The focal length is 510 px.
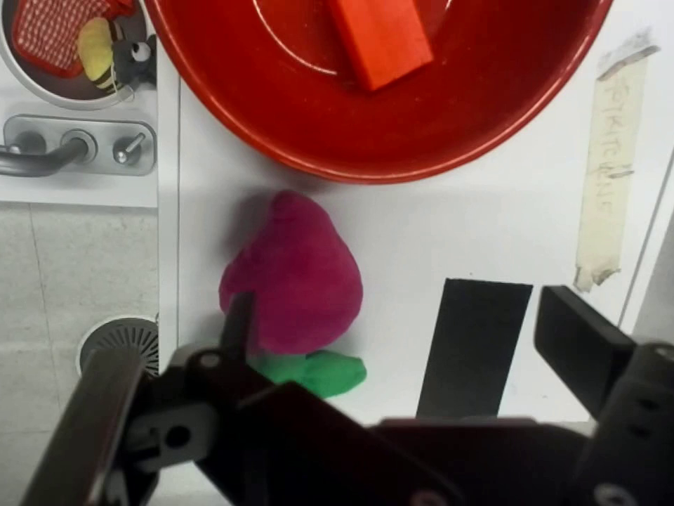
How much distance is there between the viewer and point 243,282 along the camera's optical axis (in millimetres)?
212

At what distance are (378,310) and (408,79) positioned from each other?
0.369 feet

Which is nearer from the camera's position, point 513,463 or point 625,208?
point 513,463

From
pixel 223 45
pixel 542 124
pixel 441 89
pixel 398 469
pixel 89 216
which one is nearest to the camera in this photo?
pixel 398 469

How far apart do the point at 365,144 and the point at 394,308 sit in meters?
0.098

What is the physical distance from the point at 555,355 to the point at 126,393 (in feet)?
0.393

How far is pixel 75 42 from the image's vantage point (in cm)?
55.2

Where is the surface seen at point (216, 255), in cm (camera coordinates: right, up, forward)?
(-5.7, -0.1, 24.0)

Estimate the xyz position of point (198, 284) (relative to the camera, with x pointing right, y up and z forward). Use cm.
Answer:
(-6.6, -1.5, 24.2)

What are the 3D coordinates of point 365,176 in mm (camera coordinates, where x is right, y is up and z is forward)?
(10, 27, 183)

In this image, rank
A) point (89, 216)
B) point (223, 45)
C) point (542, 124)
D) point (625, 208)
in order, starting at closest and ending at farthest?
point (223, 45) → point (542, 124) → point (625, 208) → point (89, 216)

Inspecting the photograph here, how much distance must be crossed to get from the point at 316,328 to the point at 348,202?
0.063 meters

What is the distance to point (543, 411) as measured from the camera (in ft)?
0.981

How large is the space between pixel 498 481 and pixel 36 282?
1.166 m

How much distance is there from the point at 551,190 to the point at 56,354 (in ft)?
3.783

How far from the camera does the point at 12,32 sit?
0.501 metres

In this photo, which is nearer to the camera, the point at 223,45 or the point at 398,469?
the point at 398,469

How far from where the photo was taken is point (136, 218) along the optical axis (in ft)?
3.428

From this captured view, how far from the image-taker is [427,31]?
22.0 cm

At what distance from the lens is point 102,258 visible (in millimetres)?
1058

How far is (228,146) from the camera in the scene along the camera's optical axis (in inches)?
8.87

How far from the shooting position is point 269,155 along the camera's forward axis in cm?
17.7

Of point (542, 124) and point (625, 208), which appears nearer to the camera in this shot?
point (542, 124)
